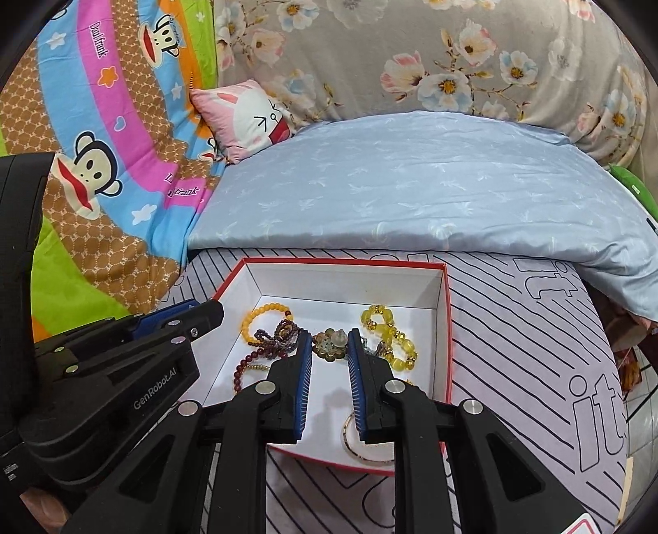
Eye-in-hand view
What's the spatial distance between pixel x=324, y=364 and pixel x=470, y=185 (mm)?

About 400 mm.

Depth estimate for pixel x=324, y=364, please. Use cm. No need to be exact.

About 24 cm.

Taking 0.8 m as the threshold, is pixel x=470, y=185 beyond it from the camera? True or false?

False.

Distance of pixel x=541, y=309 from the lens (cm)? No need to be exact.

About 22 cm.

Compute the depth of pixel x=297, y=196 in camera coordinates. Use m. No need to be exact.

About 0.47 m.

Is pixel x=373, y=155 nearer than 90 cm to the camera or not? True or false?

True.

